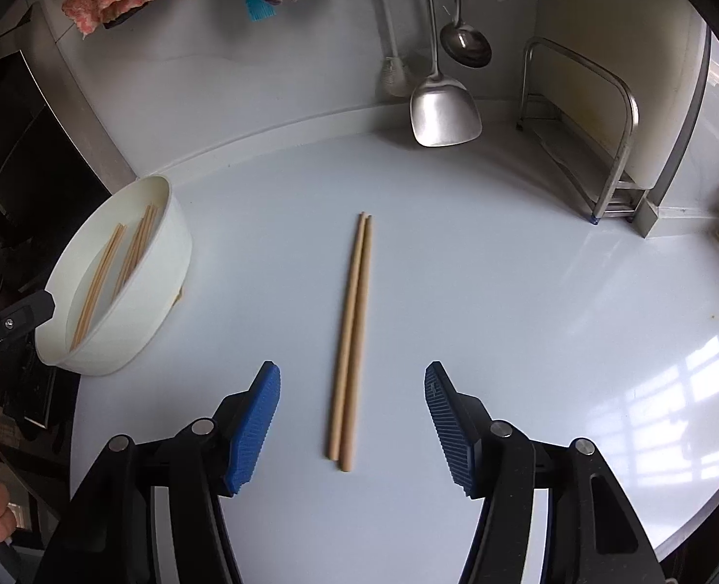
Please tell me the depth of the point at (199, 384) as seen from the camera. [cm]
23.5 cm
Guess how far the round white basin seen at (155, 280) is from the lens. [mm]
245 mm
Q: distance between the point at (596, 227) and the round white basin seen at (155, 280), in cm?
47.1 cm
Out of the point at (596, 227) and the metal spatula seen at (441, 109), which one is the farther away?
the metal spatula seen at (441, 109)
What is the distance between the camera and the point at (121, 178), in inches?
14.7 in
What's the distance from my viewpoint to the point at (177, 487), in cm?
4.9 cm
